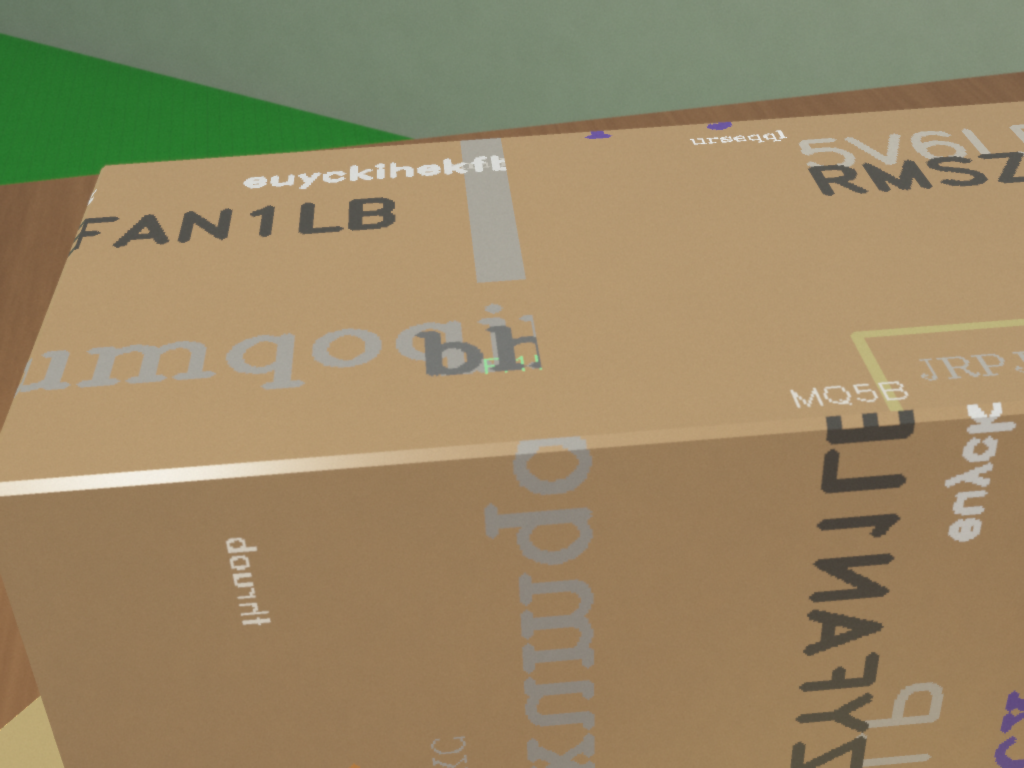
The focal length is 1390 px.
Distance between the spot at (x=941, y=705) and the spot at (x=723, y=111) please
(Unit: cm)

Straight-line distance, the spot at (x=941, y=705) to the spot at (x=723, y=111): 41.8 cm.

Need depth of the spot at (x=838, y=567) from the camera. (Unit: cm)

Relative to the camera, the spot at (x=838, y=567) sits at a depth of 12.6 cm.

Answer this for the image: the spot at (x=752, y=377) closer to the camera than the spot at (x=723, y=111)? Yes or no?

Yes.

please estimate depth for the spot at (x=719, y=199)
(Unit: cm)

Seen from the camera, the spot at (x=719, y=199) lies at a depth of 15.2 cm.

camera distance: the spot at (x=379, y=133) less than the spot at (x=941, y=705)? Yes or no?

No.

